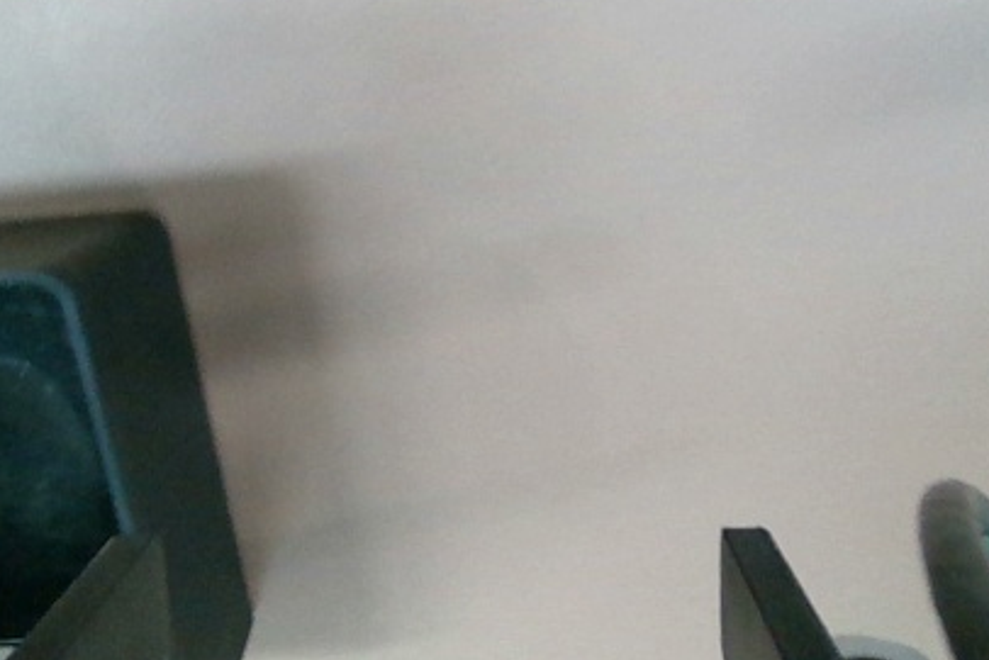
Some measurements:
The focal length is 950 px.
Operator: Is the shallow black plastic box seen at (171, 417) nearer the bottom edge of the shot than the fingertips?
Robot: No.
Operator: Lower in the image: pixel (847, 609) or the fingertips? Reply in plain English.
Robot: In the image, pixel (847, 609) appears lower than the fingertips.
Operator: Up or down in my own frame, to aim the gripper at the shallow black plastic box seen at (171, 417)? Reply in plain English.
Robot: Go down.
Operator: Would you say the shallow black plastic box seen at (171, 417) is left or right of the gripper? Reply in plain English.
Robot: Left.
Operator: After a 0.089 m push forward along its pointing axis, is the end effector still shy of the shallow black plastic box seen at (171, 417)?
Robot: Yes.
